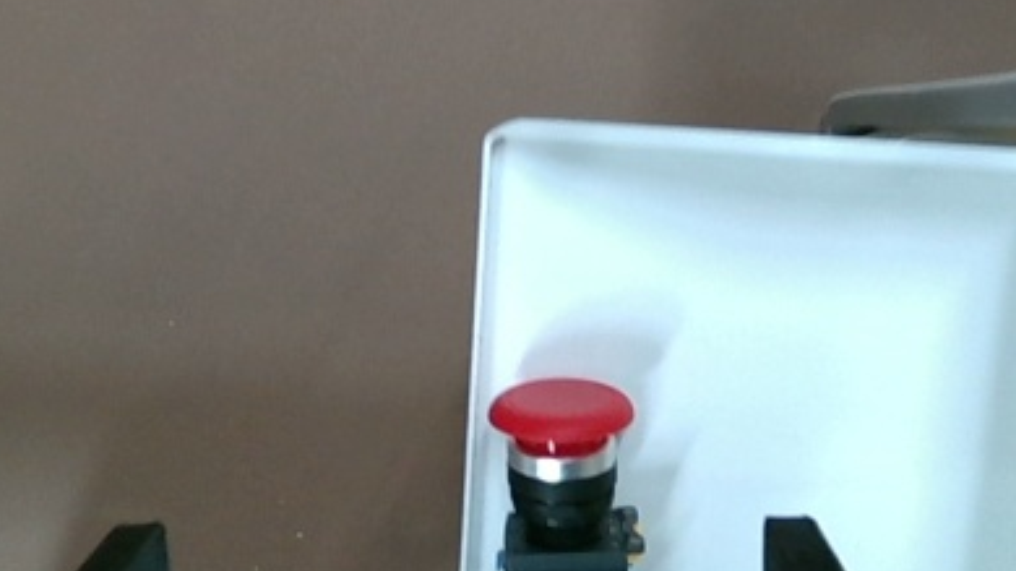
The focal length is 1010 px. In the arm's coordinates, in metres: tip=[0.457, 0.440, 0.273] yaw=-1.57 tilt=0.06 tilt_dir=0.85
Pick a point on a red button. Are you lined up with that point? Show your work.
Red button: pixel (561, 415)
Going straight down, the gripper lands at: (506, 363)
Gap right in the picture: about 0.015 m
Gap up in the picture: about -0.006 m
Picture right, in the arm's axes = (cos(yaw), sin(yaw)) = (cos(-1.57), sin(-1.57)) = (0.001, -1.000)
Picture up, in the arm's axes = (-sin(yaw), cos(yaw)) = (1.000, 0.001)
Move = gap right * picture right + gap up * picture up = 0.015 * (0.001, -1.000) + (-0.006) * (1.000, 0.001) = (-0.006, -0.015) m
Target = tip + move = (0.457, 0.440) + (-0.006, -0.015) = (0.451, 0.425) m
Length of the move = sqrt((-0.006)^2 + (-0.015)^2) = 0.016 m
Lined up (within 0.02 m)? 0.016 < 0.02, so yes
